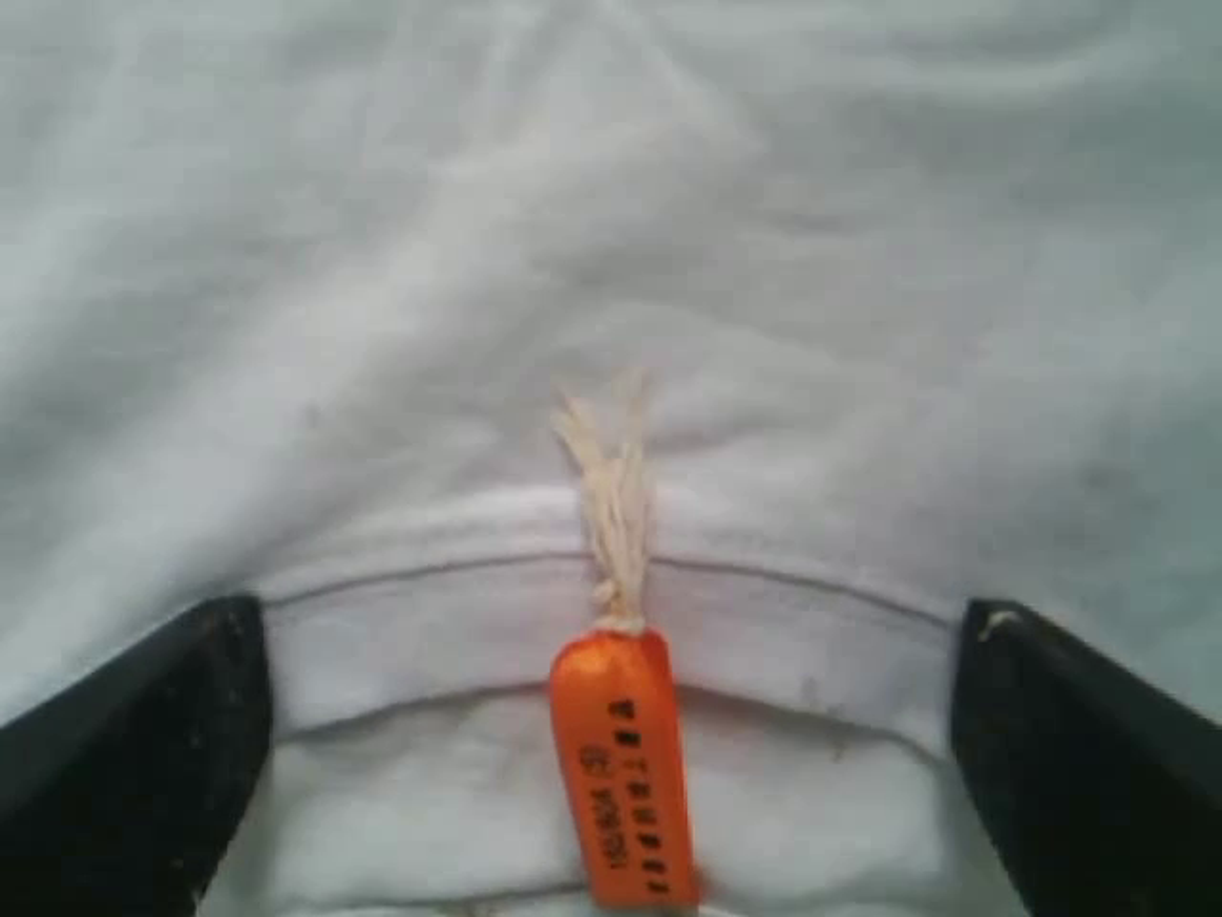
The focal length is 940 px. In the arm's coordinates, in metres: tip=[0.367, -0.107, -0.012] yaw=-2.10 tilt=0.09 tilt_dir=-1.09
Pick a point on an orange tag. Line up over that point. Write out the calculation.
Orange tag: pixel (623, 812)
Going straight down, the gripper lands at: (620, 666)
Error right in the picture ≈ 0.000 m
Error up in the picture ≈ -0.014 m
Picture right, in the arm's axes = (cos(yaw), sin(yaw)) = (cos(-2.10), sin(-2.10)) = (-0.505, -0.863)
Picture up, in the arm's axes = (-sin(yaw), cos(yaw)) = (0.863, -0.505)
Move = error right × picture right + error up × picture up = 0.000 × (-0.505, -0.863) + (-0.014) × (0.863, -0.505) = (-0.012, 0.007) m
New position = tip + move = (0.367, -0.107) + (-0.012, 0.007) = (0.355, -0.100) m
Distance to move = √((-0.012)² + 0.007²) = 0.014 m
Lined up before the move (within 0.02 m)? 0.014 < 0.02, so yes
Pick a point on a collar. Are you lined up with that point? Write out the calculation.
Collar: pixel (802, 631)
Going straight down, the gripper lands at: (620, 666)
Error right in the picture ≈ 0.024 m
Error up in the picture ≈ 0.002 m
Picture right, in the arm's axes = (cos(yaw), sin(yaw)) = (cos(-2.10), sin(-2.10)) = (-0.505, -0.863)
Picture up, in the arm's axes = (-sin(yaw), cos(yaw)) = (0.863, -0.505)
Move = error right × picture right + error up × picture up = 0.024 × (-0.505, -0.863) + 0.002 × (0.863, -0.505) = (-0.010, -0.022) m
New position = tip + move = (0.367, -0.107) + (-0.010, -0.022) = (0.357, -0.129) m
Distance to move = √((-0.010)² + (-0.022)²) = 0.024 m
Lined up (within 0.02 m)? 0.024 ≥ 0.02, so no
